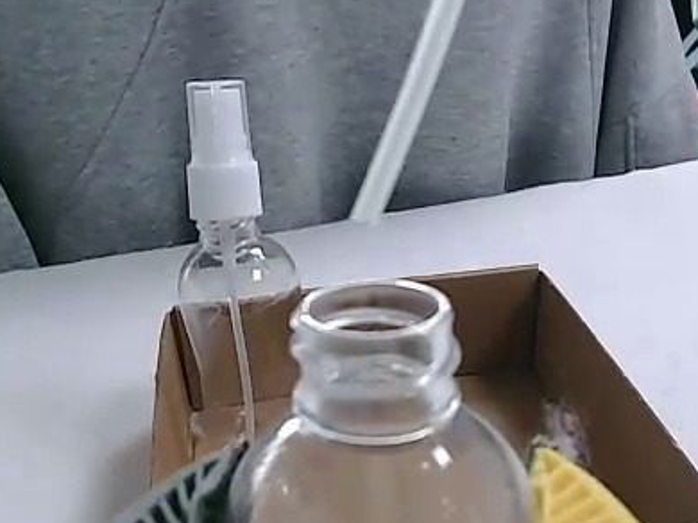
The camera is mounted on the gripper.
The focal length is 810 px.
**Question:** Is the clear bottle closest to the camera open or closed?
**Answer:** It is open, with no cap on its neck.

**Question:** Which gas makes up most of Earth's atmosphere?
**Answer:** Nitrogen

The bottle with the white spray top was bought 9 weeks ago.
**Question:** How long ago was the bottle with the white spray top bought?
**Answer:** It was bought 9 weeks ago.

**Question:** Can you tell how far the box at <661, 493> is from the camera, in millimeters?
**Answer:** 274

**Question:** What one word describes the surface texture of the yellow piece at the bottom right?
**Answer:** Ridged

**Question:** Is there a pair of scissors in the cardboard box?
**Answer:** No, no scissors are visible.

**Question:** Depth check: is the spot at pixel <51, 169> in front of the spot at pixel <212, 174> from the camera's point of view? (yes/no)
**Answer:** no

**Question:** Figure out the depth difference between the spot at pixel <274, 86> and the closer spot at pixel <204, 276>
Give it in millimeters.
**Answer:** 214

